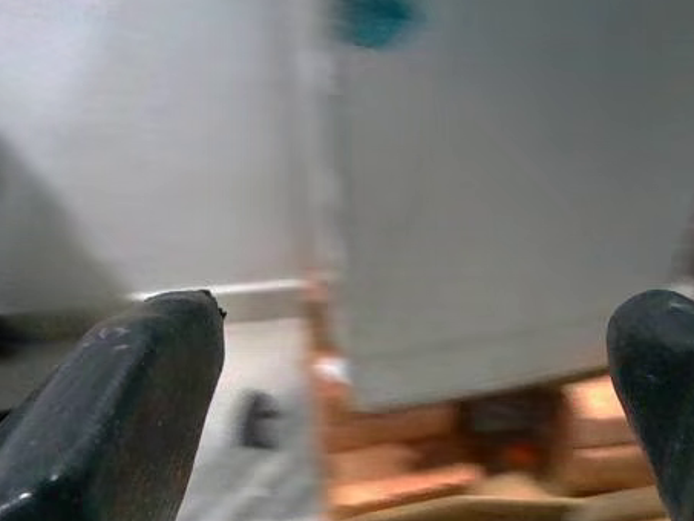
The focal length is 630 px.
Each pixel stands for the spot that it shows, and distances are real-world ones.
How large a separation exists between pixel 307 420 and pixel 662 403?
1.031 meters

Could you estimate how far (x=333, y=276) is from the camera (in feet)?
2.351

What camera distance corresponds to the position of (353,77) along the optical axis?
572 mm

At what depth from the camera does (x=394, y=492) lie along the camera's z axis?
87.0 centimetres

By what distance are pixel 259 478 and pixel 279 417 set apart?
0.412 feet

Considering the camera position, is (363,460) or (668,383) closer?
(668,383)

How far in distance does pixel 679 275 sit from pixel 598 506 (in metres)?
0.355

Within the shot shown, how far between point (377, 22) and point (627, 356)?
1.660ft

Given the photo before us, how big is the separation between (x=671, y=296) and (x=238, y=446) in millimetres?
1011

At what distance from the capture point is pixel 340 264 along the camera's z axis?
2.280ft

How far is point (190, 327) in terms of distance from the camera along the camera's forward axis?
3.43 inches

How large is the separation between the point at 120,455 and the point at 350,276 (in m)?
0.641

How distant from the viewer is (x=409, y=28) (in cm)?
55.5

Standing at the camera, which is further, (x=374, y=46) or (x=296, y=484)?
(x=296, y=484)

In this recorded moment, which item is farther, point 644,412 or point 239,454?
point 239,454

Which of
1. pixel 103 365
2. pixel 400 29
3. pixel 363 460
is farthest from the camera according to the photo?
pixel 363 460

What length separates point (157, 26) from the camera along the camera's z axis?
3.256 ft

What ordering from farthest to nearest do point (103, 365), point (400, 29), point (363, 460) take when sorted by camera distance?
point (363, 460)
point (400, 29)
point (103, 365)

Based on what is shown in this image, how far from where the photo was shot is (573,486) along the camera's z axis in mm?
874

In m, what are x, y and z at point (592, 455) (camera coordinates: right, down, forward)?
(0.349, 0.278, 0.856)

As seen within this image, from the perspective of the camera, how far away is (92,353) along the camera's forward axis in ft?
0.247

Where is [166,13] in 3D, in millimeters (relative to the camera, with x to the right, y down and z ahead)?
(-274, -376, 984)

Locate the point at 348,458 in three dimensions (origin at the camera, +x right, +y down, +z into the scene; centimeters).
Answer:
(0.2, 29.7, 92.0)
